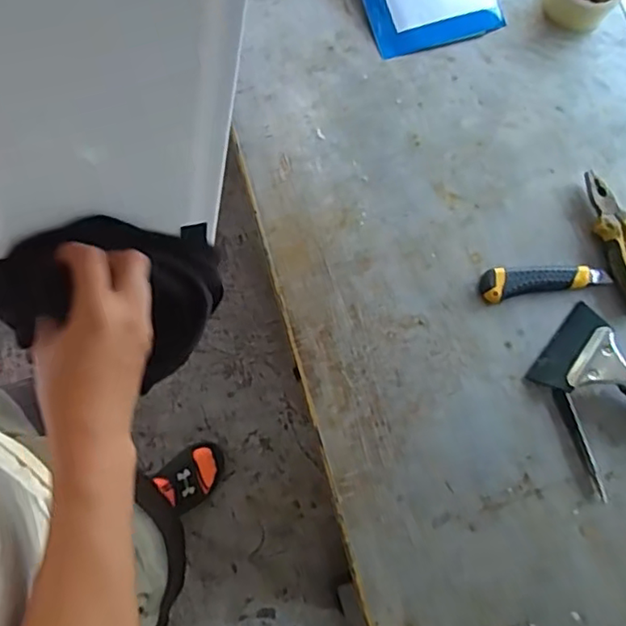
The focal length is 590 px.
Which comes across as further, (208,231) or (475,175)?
(475,175)

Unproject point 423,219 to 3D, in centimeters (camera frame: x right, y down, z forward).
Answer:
(14.2, -12.5, 77.8)

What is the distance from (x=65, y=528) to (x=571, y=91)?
2.759 ft

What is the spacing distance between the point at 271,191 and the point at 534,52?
0.448 m

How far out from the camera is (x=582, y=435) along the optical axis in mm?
740

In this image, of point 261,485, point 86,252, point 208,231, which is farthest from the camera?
point 261,485

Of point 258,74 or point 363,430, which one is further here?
point 258,74

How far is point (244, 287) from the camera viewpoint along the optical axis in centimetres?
148.4

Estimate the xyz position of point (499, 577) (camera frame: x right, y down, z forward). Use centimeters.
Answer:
(20.0, 28.4, 69.8)

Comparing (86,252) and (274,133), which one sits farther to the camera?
(274,133)

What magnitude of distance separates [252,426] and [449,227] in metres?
0.826

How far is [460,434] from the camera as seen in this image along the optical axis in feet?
2.369

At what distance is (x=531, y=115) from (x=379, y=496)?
55.3 centimetres

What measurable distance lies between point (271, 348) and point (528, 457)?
2.722ft

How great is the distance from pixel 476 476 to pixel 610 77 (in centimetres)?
59.4

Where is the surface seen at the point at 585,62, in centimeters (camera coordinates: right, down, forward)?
(39.3, -36.6, 86.2)

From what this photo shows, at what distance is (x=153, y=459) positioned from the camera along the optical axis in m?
1.391

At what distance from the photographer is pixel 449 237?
0.777 meters

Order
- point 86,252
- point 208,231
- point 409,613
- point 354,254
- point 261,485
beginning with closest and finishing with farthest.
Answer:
point 86,252
point 208,231
point 409,613
point 354,254
point 261,485

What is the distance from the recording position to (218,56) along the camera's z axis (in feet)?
1.343

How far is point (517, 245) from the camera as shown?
780 millimetres

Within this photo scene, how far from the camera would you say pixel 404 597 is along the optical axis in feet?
2.211

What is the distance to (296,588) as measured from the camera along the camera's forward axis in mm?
1363
